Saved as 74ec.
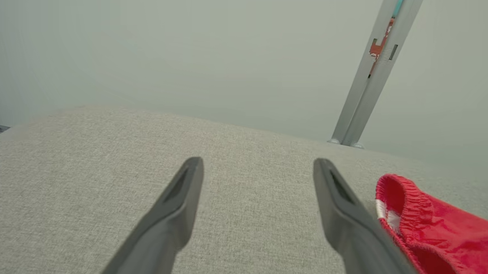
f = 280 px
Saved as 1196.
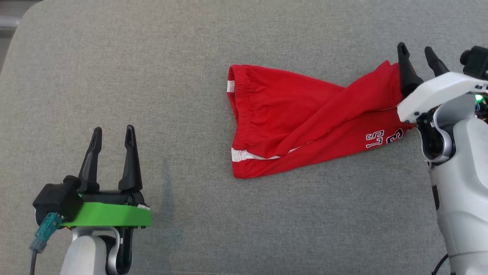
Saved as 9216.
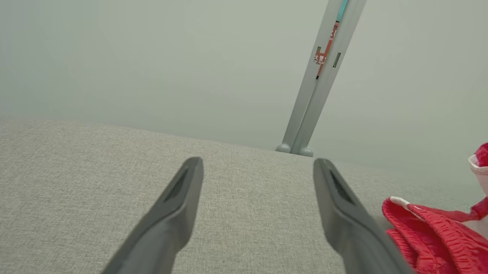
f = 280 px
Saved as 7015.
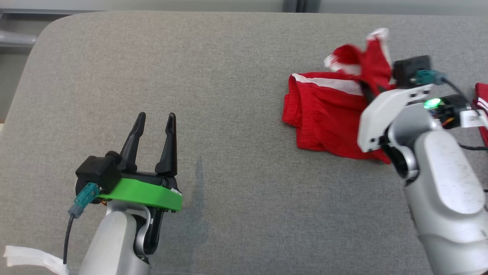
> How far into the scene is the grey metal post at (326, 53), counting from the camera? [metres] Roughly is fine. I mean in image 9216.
0.65
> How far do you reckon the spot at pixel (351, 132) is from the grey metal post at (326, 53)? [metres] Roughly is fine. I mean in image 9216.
0.23
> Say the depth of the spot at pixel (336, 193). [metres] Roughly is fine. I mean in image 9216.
0.09
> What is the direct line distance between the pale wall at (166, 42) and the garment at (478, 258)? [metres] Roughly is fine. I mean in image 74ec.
0.67
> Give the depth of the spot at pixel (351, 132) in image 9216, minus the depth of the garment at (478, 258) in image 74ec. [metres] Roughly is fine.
0.54
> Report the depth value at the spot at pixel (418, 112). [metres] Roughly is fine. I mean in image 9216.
0.73
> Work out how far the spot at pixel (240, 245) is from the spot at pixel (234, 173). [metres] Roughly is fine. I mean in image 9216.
0.12
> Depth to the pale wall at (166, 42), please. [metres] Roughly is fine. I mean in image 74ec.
0.67
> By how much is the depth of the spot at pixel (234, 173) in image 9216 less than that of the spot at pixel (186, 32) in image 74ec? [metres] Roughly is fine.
0.31
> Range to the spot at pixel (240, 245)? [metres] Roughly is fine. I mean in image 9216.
0.24
